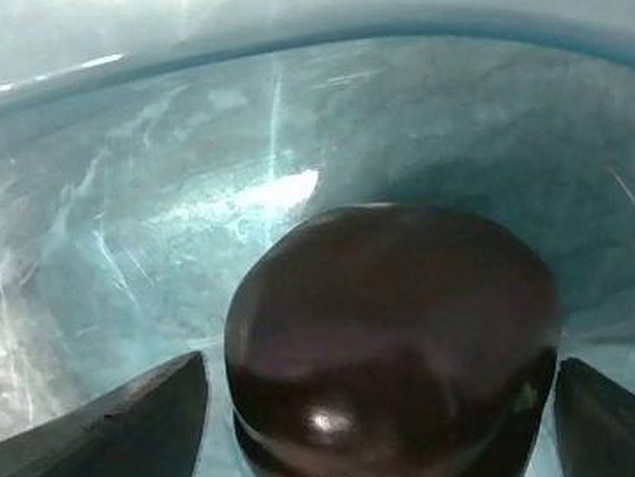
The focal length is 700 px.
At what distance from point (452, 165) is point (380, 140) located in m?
0.02

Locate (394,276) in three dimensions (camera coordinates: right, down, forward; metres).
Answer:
(0.013, 0.007, 0.119)

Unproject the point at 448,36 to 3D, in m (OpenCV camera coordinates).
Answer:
(0.025, -0.039, 0.134)

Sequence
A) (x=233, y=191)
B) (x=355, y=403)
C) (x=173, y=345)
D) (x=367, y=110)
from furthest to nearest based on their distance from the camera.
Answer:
1. (x=173, y=345)
2. (x=233, y=191)
3. (x=367, y=110)
4. (x=355, y=403)

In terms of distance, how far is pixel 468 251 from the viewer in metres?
0.12

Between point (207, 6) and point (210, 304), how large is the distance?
75 millimetres

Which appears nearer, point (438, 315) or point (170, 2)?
point (438, 315)

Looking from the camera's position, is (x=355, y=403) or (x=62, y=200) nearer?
(x=355, y=403)

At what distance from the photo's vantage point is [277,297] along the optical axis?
4.92 inches

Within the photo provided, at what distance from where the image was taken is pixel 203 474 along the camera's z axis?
22.0cm

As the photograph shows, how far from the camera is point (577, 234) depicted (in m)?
0.14

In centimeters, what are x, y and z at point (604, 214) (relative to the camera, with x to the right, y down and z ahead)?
(5.9, -0.5, 13.8)

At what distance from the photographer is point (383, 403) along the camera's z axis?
0.11 meters

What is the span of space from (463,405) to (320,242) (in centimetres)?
3.9

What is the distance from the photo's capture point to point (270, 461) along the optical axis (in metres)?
0.13

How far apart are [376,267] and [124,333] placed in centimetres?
10.7

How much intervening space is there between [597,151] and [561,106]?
11mm

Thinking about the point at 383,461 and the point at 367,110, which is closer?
the point at 383,461

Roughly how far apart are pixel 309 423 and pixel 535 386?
4.3 cm

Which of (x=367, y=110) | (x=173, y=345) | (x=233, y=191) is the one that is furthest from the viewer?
(x=173, y=345)

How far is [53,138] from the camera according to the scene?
7.07 inches

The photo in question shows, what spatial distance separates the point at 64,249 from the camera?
0.642 feet

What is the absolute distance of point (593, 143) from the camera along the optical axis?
133 millimetres
